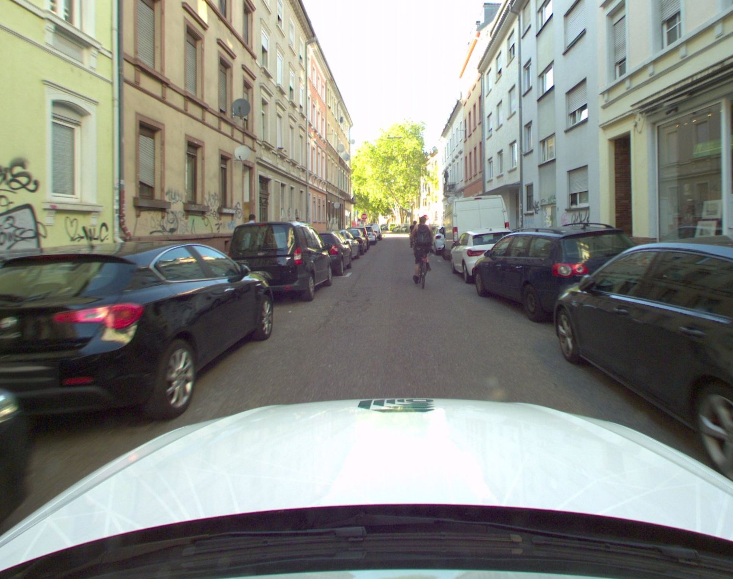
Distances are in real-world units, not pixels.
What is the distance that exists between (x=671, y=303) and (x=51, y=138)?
9.51 metres

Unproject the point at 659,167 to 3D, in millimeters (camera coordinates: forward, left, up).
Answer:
(9836, -6631, 2718)

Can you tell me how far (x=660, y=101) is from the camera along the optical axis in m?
8.98

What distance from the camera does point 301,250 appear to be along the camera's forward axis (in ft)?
31.2

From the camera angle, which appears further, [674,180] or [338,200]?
[338,200]

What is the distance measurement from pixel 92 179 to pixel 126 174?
119cm

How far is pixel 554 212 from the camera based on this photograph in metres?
17.0

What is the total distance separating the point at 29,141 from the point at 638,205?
41.0ft

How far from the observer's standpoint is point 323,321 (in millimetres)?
7702

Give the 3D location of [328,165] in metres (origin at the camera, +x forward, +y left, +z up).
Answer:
(41.06, 3.41, 11.20)

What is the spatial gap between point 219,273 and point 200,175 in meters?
10.1

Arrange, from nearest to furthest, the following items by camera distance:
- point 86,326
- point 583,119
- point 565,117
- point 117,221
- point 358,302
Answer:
point 86,326 < point 358,302 < point 117,221 < point 583,119 < point 565,117

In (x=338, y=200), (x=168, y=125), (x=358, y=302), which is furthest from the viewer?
(x=338, y=200)

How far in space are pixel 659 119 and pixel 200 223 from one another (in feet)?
41.4

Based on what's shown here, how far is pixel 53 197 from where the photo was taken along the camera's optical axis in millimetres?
8417

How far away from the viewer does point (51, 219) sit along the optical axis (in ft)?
26.8

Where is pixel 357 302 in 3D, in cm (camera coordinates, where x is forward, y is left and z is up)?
(938, 16, -23)

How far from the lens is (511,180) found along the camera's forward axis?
2268cm

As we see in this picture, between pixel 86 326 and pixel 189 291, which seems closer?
pixel 86 326

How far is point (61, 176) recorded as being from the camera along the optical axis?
8816 millimetres

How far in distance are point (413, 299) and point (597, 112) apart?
8269 mm

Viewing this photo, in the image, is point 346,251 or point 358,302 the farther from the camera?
point 346,251

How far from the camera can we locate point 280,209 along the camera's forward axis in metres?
23.9
